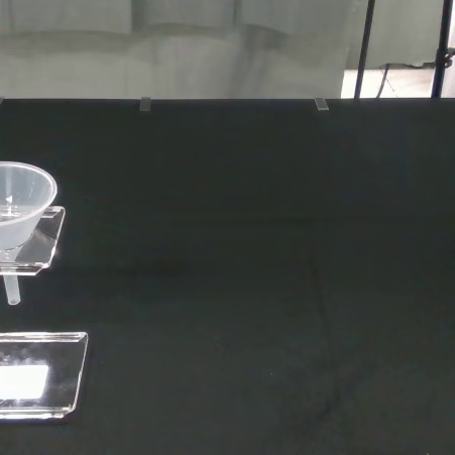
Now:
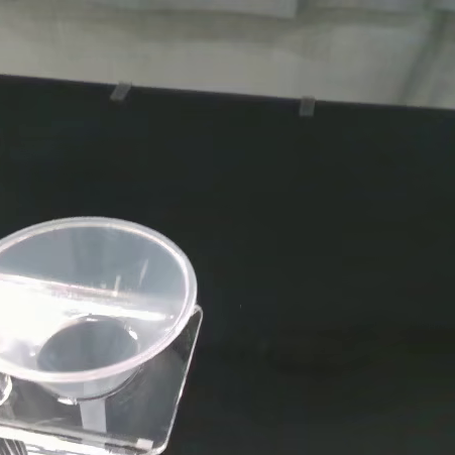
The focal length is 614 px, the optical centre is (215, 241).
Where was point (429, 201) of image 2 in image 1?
[232, 163]
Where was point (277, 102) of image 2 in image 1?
[124, 101]
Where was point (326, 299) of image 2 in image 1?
[162, 230]
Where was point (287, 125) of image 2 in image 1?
[131, 118]
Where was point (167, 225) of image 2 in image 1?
hidden
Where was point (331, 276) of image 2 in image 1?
[165, 216]
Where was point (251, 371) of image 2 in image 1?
[113, 277]
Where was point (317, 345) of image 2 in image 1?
[156, 258]
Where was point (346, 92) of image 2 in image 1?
[186, 92]
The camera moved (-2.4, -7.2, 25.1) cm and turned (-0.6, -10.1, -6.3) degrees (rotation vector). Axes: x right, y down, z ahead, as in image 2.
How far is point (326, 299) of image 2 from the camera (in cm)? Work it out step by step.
In image 1: (162, 230)
Lens distortion: small
Corrected for the turn = (162, 230) rotated by (0.6, 10.1, 6.3) degrees = (272, 224)
Disparity in y = 224 - 299 = -75 px
Pixels from centre = 224 - 241 = -17 px
Depth = (focal length * move down - pixels from centre * move ahead) / disparity = (614 * (-7.2) - (-17) * 25.1) / (-75) = (-4420.8 - (-426.7)) / (-75) = -3994.1 / (-75) = 53.3 cm
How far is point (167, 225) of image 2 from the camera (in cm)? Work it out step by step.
In image 1: hidden, so can't triangulate
Depth ≈ 61.1 cm
